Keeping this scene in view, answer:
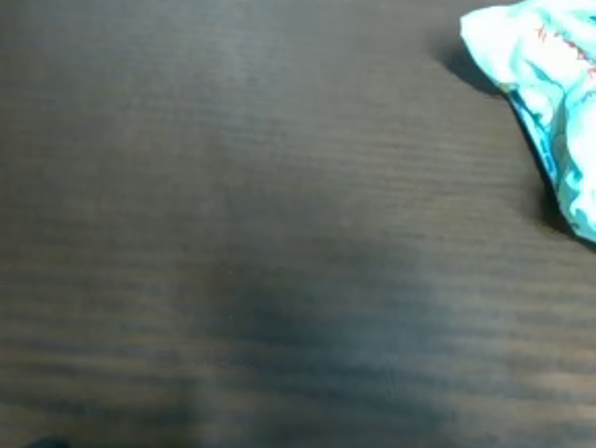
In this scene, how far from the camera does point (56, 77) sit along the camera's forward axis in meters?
0.237

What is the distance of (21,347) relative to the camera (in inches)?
7.44

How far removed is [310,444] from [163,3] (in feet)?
0.560

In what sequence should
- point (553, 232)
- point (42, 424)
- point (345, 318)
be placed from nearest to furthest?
point (42, 424)
point (345, 318)
point (553, 232)

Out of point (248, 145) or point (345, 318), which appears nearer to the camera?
point (345, 318)

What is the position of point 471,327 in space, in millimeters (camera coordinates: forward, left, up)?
(200, -53, -32)

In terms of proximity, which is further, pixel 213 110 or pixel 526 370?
pixel 213 110

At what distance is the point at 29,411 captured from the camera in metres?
0.181

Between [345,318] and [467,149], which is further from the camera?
[467,149]

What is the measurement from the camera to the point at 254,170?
22.4 centimetres

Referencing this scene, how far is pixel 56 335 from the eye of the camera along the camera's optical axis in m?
0.192

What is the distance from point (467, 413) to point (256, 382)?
6.0 centimetres

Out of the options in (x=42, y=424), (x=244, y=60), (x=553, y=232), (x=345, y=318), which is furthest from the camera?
(x=244, y=60)

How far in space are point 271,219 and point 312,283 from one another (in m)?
0.025

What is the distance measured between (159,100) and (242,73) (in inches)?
1.21

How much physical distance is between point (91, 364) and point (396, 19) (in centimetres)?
17.2

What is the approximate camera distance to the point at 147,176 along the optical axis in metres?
0.220

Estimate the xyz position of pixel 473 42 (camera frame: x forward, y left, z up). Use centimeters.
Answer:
(22.6, -6.1, 6.3)

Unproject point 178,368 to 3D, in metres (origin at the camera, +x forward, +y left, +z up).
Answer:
(0.189, 0.032, -0.040)

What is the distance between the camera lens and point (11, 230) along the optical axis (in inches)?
8.15

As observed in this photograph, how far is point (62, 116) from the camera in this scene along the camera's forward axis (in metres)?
0.230

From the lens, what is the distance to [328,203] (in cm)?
22.0

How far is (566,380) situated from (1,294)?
16.5cm
